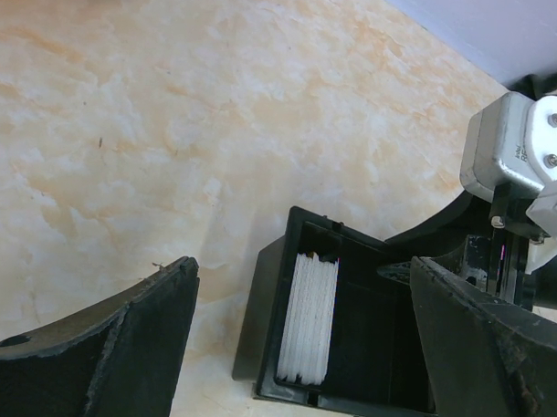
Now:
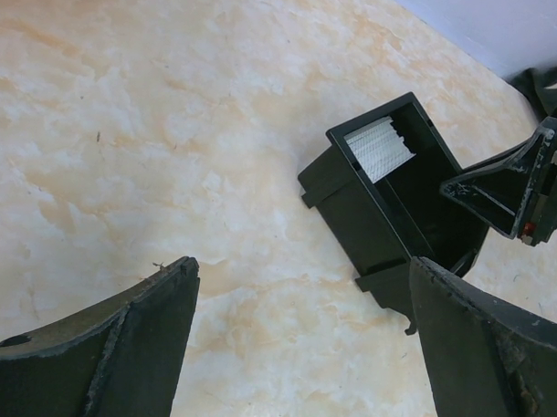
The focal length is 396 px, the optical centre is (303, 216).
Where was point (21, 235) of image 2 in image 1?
[23, 240]
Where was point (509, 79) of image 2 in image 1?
[510, 85]
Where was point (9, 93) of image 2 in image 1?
[13, 99]
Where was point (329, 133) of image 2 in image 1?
moved
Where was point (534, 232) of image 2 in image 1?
moved
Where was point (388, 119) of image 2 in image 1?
moved
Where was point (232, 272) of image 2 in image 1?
[231, 277]
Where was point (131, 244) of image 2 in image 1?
[132, 248]
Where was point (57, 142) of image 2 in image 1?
[60, 148]
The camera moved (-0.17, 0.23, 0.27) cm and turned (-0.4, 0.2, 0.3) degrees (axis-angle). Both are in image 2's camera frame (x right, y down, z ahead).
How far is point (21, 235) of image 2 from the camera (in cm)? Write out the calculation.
In image 1: (23, 240)
Lens distortion: small
Corrected for the turn = (23, 240) rotated by (0.4, -0.2, -0.3) degrees = (21, 239)
Parallax in y = 239 - 235 = 4 px, too small to triangulate
Estimated depth ≈ 24.6 cm
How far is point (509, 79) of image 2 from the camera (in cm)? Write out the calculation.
In image 1: (510, 85)
Lens distortion: small
Corrected for the turn = (510, 85) rotated by (0.4, -0.2, -0.3) degrees = (508, 81)
Parallax in y = 81 - 79 = 2 px, too small to triangulate
Estimated depth ≈ 65.3 cm
